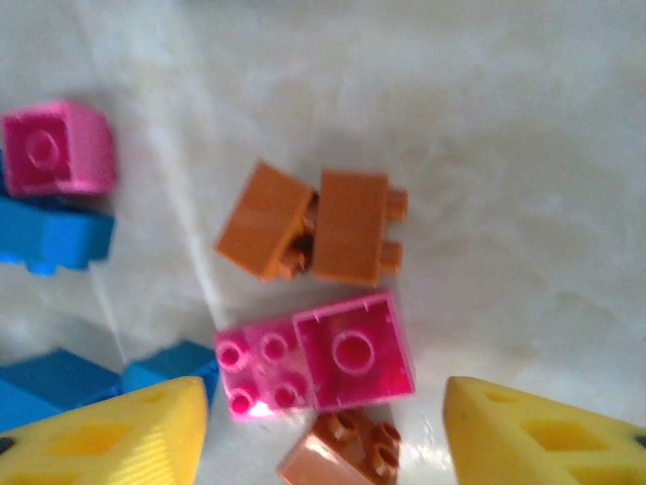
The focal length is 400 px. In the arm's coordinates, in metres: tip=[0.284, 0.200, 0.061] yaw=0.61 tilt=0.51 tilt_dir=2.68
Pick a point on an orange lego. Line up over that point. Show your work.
Orange lego: pixel (346, 450)
Spot straight below the gripper: (350, 359)
Error right in the picture: about 0.000 m
Error up in the picture: about -0.026 m
Picture right, in the arm's axes = (cos(yaw), sin(yaw)) = (cos(0.61), sin(0.61)) = (0.820, 0.573)
Picture up, in the arm's axes = (-sin(yaw), cos(yaw)) = (-0.573, 0.820)
Move = error right * picture right + error up * picture up = 0.000 * (0.820, 0.573) + (-0.026) * (-0.573, 0.820) = (0.015, -0.021) m
Target = tip + move = (0.284, 0.200) + (0.015, -0.021) = (0.299, 0.179) m
Length of the move = sqrt(0.015^2 + (-0.021)^2) = 0.026 m
Lined up to begin with (within 0.02 m)? 0.026 >= 0.02, so no
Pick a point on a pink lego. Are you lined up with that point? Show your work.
Pink lego: pixel (59, 154)
Spot straight below the gripper: (350, 359)
Error right in the picture: about -0.109 m
Error up in the picture: about 0.069 m
Picture right, in the arm's axes = (cos(yaw), sin(yaw)) = (cos(0.61), sin(0.61)) = (0.820, 0.573)
Picture up, in the arm's axes = (-sin(yaw), cos(yaw)) = (-0.573, 0.820)
Move = error right * picture right + error up * picture up = -0.109 * (0.820, 0.573) + 0.069 * (-0.573, 0.820) = (-0.129, -0.006) m
Target = tip + move = (0.284, 0.200) + (-0.129, -0.006) = (0.155, 0.194) m
Length of the move = sqrt((-0.129)^2 + (-0.006)^2) = 0.129 m
Lined up (within 0.02 m)? 0.129 >= 0.02, so no
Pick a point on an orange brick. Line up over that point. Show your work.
Orange brick: pixel (263, 236)
Spot straight below the gripper: (350, 359)
Error right in the picture: about -0.023 m
Error up in the picture: about 0.038 m
Picture right, in the arm's axes = (cos(yaw), sin(yaw)) = (cos(0.61), sin(0.61)) = (0.820, 0.573)
Picture up, in the arm's axes = (-sin(yaw), cos(yaw)) = (-0.573, 0.820)
Move = error right * picture right + error up * picture up = -0.023 * (0.820, 0.573) + 0.038 * (-0.573, 0.820) = (-0.041, 0.018) m
Target = tip + move = (0.284, 0.200) + (-0.041, 0.018) = (0.243, 0.218) m
Length of the move = sqrt((-0.041)^2 + 0.018^2) = 0.045 m
Lined up to begin with (within 0.02 m)? 0.045 >= 0.02, so no
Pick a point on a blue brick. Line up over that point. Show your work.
Blue brick: pixel (55, 383)
Spot straight below the gripper: (350, 359)
Error right in the picture: about -0.113 m
Error up in the picture: about -0.017 m
Picture right, in the arm's axes = (cos(yaw), sin(yaw)) = (cos(0.61), sin(0.61)) = (0.820, 0.573)
Picture up, in the arm's axes = (-sin(yaw), cos(yaw)) = (-0.573, 0.820)
Move = error right * picture right + error up * picture up = -0.113 * (0.820, 0.573) + (-0.017) * (-0.573, 0.820) = (-0.083, -0.079) m
Target = tip + move = (0.284, 0.200) + (-0.083, -0.079) = (0.201, 0.121) m
Length of the move = sqrt((-0.083)^2 + (-0.079)^2) = 0.115 m
Lined up to begin with (within 0.02 m)? 0.115 >= 0.02, so no
